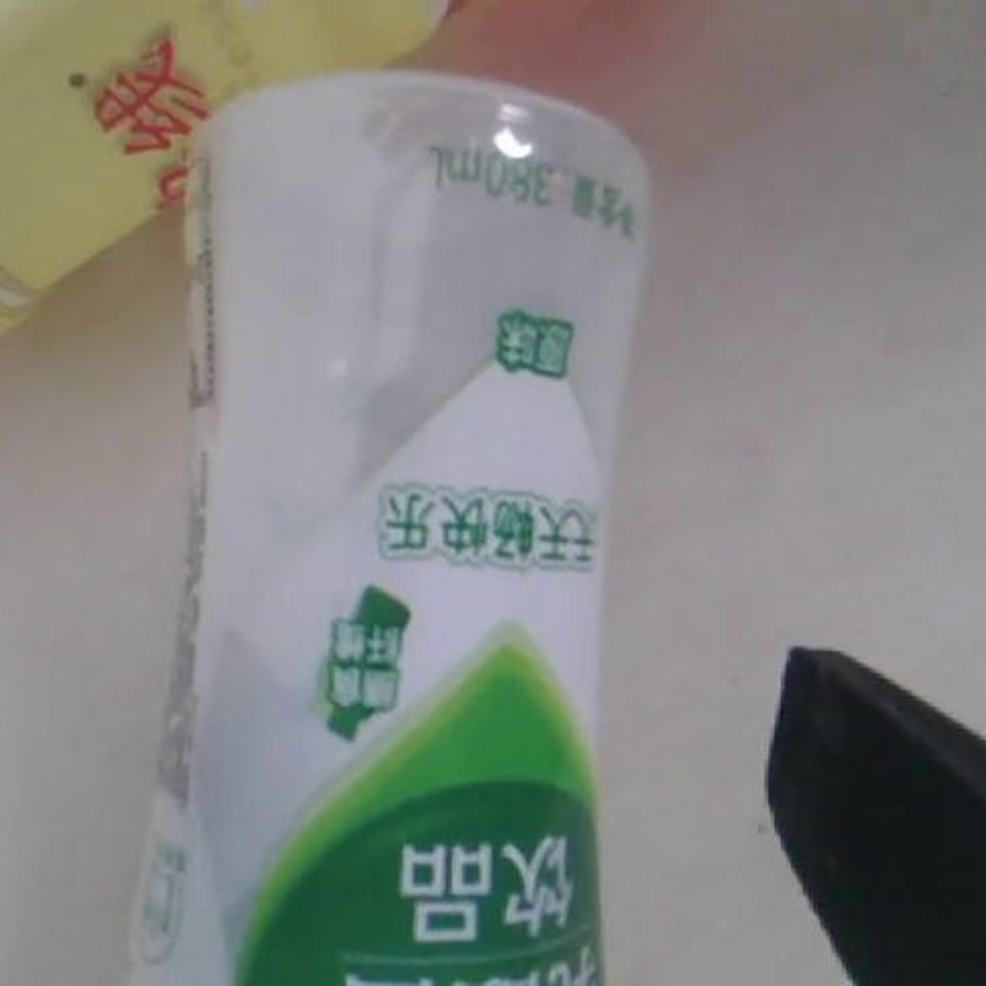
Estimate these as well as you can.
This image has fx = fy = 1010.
- Quick one: fingertip distance to the bottle at column 376, row 802?
- About 1.2 centimeters.
